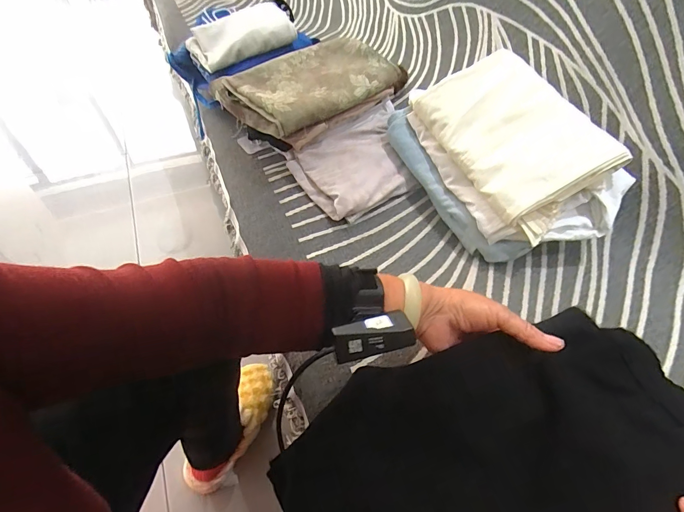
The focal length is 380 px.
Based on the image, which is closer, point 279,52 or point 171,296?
point 171,296

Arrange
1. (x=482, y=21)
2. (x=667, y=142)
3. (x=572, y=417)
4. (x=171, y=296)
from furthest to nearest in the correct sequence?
(x=482, y=21) → (x=667, y=142) → (x=572, y=417) → (x=171, y=296)

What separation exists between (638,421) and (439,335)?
18.7cm

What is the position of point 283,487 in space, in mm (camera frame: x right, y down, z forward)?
(-61, 242, 392)

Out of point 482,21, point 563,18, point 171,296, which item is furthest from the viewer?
point 482,21

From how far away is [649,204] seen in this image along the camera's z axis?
56.6cm

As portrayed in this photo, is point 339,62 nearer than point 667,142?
No

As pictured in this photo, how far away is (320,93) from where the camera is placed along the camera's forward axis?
628 millimetres

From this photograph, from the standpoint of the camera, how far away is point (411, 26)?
93.6cm

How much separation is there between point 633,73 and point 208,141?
2.616 feet

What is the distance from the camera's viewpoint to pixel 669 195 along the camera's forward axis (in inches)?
21.68

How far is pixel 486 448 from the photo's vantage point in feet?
1.19

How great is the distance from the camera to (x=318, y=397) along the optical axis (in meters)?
0.44

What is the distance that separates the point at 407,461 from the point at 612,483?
17.1 cm

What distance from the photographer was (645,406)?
0.35 meters

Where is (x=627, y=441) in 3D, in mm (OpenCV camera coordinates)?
(245, 159, 322)

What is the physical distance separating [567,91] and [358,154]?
38.5 centimetres

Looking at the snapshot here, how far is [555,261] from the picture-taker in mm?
558

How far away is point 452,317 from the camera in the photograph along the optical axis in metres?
0.37

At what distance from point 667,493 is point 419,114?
1.721ft

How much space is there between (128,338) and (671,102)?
0.75m

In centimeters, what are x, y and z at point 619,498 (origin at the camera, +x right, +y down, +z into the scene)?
(22.1, 19.3, 29.9)

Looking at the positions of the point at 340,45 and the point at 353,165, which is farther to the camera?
the point at 340,45
